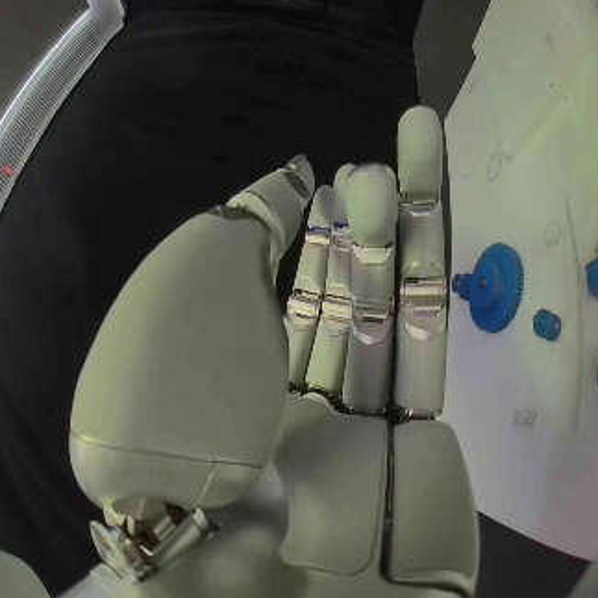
Work out how far point (43, 389) is from the camera's viewpoint. Give it in inches.
22.4
point (448, 80) further from lens than point (395, 67)
nope
How far away does point (84, 160) sit from the point where this was shot in inches?
28.8
Give me the range from the camera to point (143, 30). Give it in inches.
35.1
Tell me how far into the scene point (221, 139) sits, measured from the camera. Give it in inches.
27.9
From this vantage point, how far off is point (84, 199) in inches?
27.4
